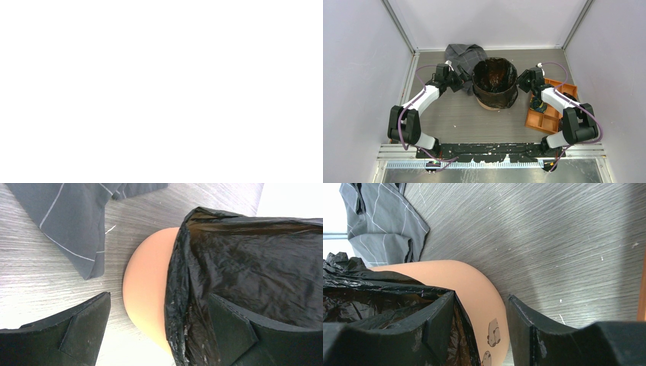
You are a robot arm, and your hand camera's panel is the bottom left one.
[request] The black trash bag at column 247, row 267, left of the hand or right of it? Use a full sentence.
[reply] The black trash bag at column 247, row 267 lies to the gripper's right.
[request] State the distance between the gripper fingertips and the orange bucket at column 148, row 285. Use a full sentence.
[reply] Measured at the fingertips, my distance to the orange bucket at column 148, row 285 is 6.5 cm.
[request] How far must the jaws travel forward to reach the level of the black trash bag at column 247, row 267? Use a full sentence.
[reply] Moving straight along its axis, the tool tip reaches the level of the black trash bag at column 247, row 267 after 1.3 cm.
